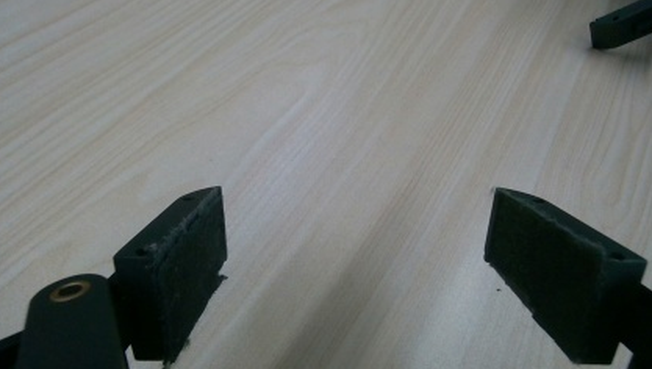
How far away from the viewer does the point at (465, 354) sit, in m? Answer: 0.131 meters
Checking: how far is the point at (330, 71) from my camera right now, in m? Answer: 0.189 meters
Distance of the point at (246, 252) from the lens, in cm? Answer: 14.0 centimeters
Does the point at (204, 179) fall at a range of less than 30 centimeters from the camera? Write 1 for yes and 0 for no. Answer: 1
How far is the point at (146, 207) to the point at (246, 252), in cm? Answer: 4.8 centimeters
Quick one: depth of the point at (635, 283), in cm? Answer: 6.2 centimeters
